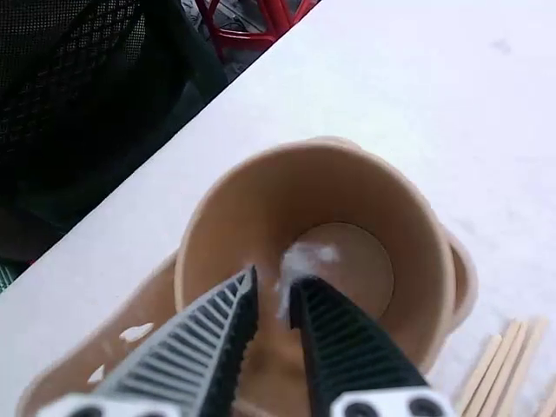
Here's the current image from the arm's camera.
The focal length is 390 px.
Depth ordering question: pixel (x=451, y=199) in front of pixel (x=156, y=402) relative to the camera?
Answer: no
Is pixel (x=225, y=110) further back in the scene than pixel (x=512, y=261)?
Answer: yes
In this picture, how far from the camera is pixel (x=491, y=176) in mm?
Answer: approx. 247 mm
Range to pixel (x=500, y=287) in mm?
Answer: approx. 232 mm
